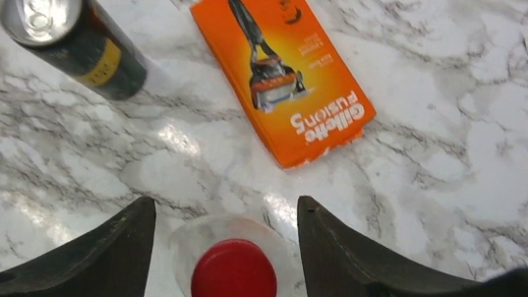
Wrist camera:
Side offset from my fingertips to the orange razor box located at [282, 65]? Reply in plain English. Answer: From here, 47 mm right.
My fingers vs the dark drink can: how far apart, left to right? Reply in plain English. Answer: Looks like 96 mm left.
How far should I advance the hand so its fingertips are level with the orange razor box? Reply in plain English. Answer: Roughly 212 mm.
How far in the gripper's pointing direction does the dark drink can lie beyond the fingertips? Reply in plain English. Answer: Close to 130 mm.
